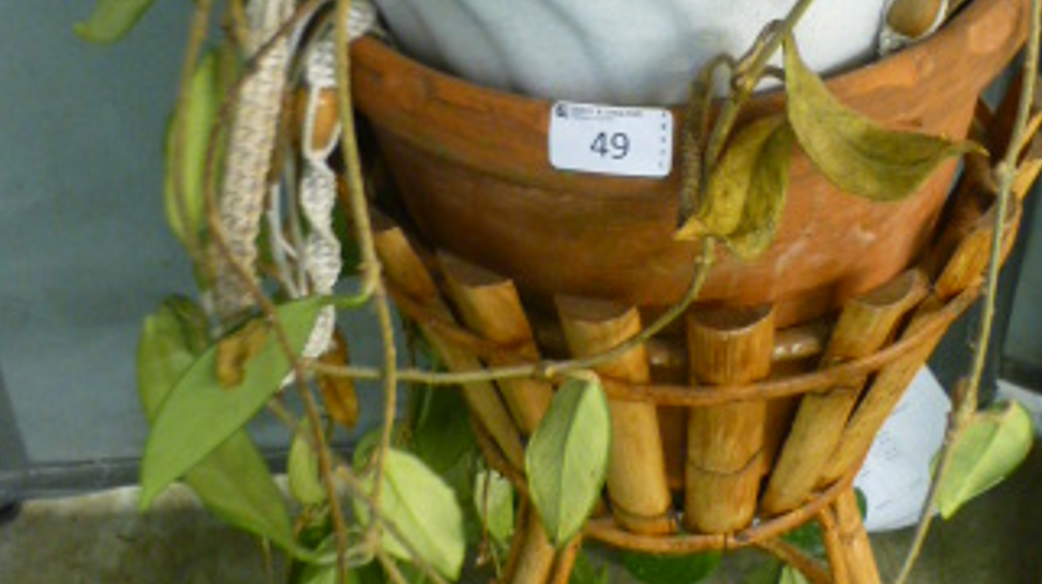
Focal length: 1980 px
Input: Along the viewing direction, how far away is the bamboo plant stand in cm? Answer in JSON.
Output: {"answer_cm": 85.5}
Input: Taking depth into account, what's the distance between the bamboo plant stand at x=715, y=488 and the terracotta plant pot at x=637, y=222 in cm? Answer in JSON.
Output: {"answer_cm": 15.2}
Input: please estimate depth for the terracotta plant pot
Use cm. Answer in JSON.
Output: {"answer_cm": 76.4}
